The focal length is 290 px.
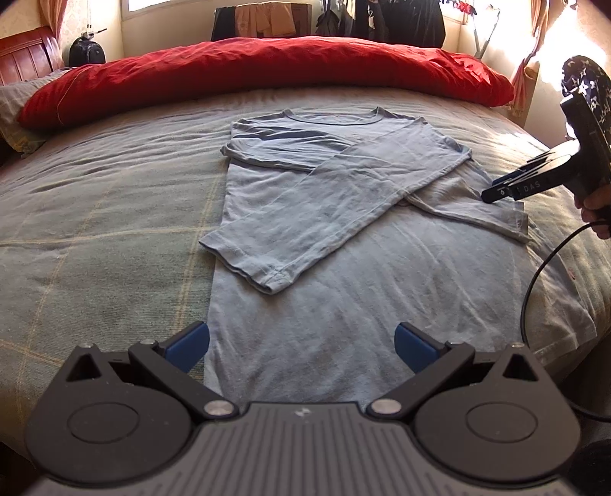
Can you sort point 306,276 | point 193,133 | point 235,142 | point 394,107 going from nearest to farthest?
point 306,276 → point 235,142 → point 193,133 → point 394,107

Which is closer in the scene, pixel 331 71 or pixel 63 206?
pixel 63 206

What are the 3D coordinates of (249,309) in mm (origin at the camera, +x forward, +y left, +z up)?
(195, 37, -36)

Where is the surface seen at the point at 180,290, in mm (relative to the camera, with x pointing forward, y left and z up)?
(205, 94, -26)

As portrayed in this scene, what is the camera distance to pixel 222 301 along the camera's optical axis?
197 mm

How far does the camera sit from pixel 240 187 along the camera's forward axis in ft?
1.006

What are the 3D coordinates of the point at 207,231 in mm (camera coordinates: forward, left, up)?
(257, 89, 25)

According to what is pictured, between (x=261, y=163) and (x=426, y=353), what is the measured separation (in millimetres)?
305

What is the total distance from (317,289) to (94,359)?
15.8 centimetres

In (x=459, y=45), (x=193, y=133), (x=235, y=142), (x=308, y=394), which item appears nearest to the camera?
(x=308, y=394)

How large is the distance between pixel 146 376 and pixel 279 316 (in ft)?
0.402

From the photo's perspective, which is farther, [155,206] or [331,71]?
[331,71]

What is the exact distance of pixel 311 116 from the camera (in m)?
0.500

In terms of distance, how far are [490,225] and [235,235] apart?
26.9 centimetres

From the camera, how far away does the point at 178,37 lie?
1.666 meters

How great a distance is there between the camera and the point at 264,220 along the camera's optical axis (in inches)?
10.44

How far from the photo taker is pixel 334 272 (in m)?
0.218

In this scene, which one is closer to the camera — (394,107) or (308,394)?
(308,394)

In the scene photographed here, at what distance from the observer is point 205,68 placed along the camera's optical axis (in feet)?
2.031

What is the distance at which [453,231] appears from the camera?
26.3cm

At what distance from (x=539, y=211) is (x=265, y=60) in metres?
0.733

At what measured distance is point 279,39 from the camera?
33.10 inches

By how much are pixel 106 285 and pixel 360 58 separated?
2.745 feet
